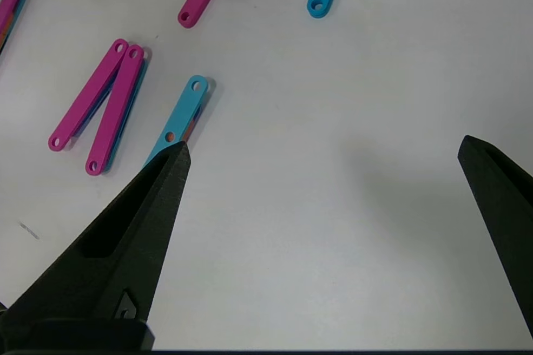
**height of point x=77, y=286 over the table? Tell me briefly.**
Its height is 20.5 cm.

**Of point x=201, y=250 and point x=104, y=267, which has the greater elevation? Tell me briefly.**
Point x=104, y=267 is higher.

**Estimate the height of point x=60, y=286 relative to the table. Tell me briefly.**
Its height is 20.6 cm.

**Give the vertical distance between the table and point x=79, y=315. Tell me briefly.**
It's 20.9 cm up.

